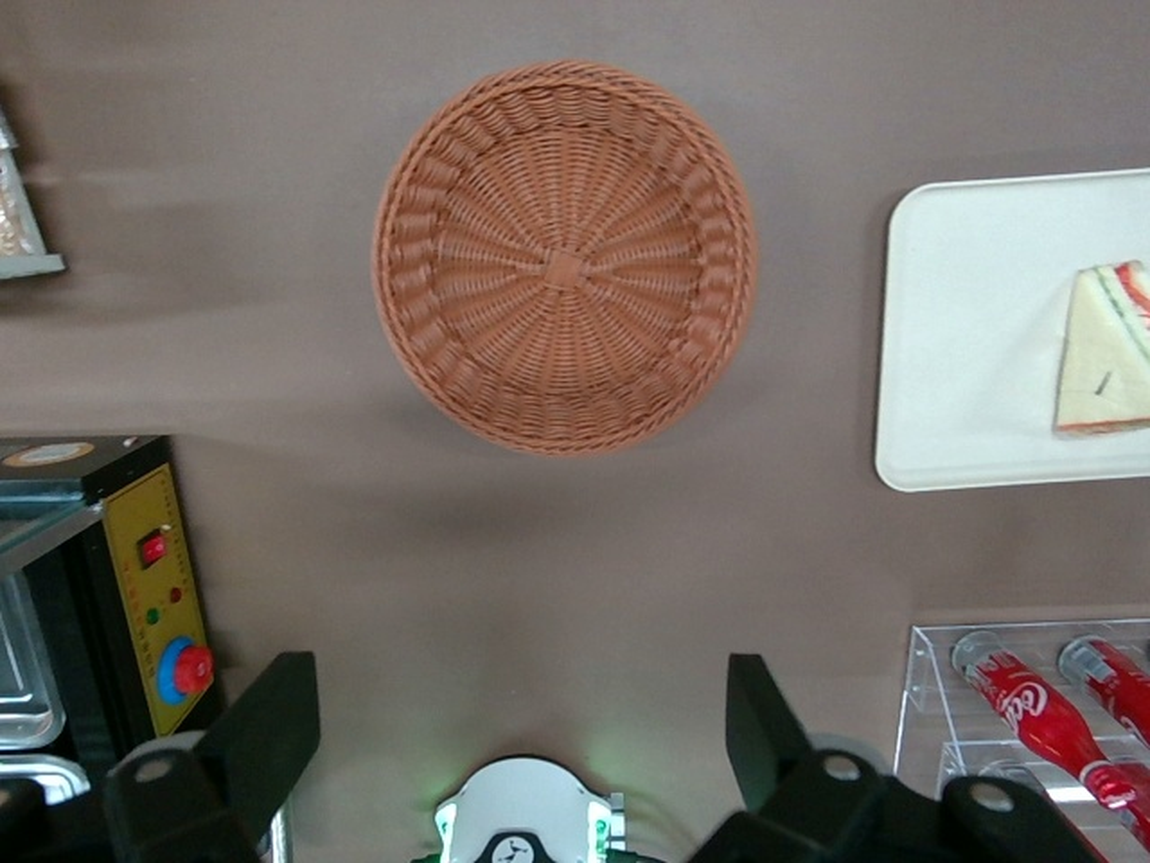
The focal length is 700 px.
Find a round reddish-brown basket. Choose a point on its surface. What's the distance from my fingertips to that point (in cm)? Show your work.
Where the fingertips would meet: pixel (528, 664), depth ≈ 16.3 cm
Round reddish-brown basket: pixel (565, 232), depth ≈ 56.6 cm
Ahead = object depth - fingertip depth = 56.6 - 16.3 = 40.3 cm
Right of the fingertips ≈ 0.0 cm
Down from the fingertips ≈ -22.1 cm
Straight-line distance = √(ahead² + right² + down²) = √(40.3² + 0.0² + (-22.1)²) = 46.0 cm
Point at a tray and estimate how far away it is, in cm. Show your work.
Pixel: (989, 252)
Edge pixels: (1012, 178), (1012, 484)
Size in pixels = 484 - 178 = 306 px
Physical size ≈ 26.9 cm
Depth = focal length × physical size / size in pixels = 700 × 26.9 / 306 = 61.5 cm
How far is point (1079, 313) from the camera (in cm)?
59.5
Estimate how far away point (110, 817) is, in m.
0.10
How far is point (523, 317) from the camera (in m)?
0.59
